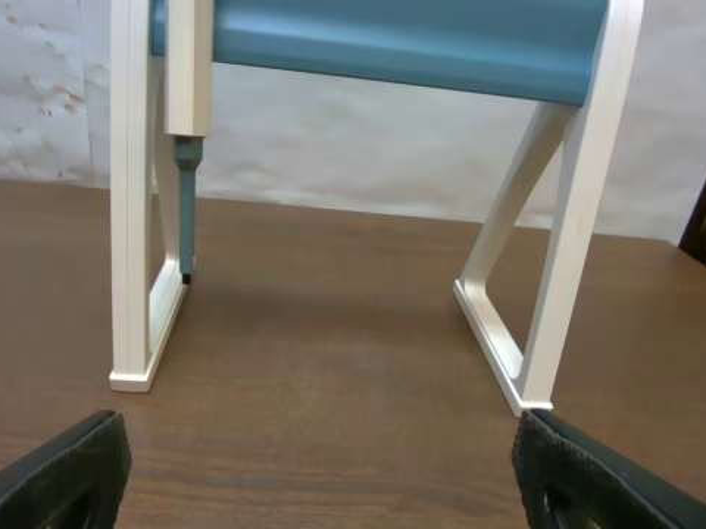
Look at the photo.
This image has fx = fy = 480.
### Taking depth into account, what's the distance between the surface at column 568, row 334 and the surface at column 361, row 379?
21.4 centimetres

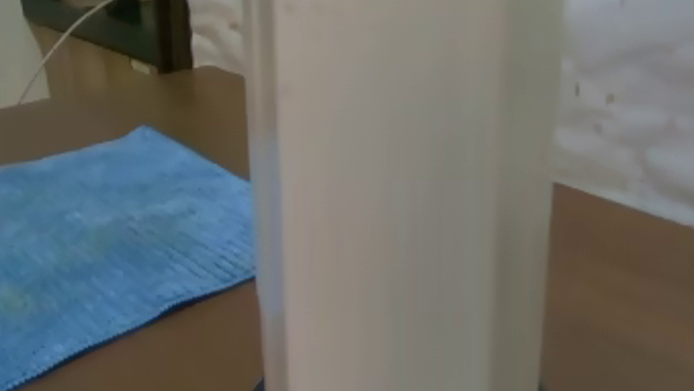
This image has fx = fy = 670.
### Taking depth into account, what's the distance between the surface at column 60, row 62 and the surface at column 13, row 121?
75.7 centimetres

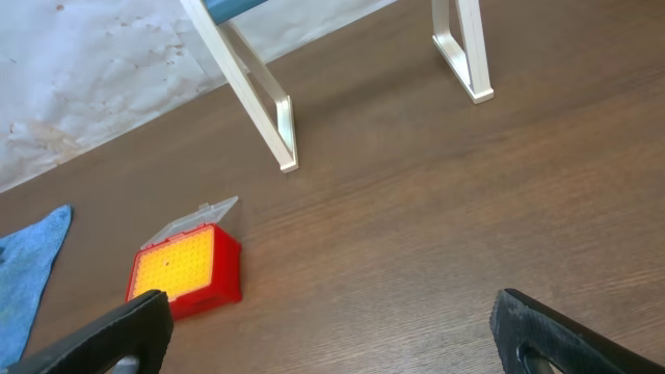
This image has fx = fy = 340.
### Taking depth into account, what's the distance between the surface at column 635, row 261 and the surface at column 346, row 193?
29.1 centimetres

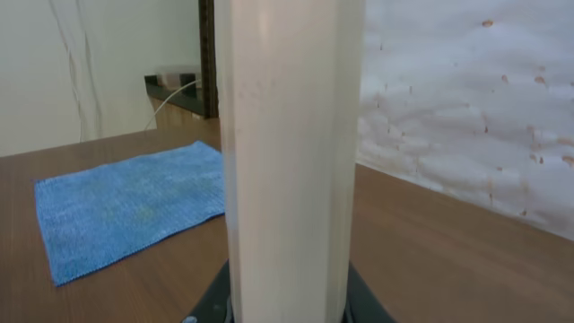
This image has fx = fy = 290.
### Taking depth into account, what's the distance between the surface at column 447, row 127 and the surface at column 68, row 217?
56.0 centimetres

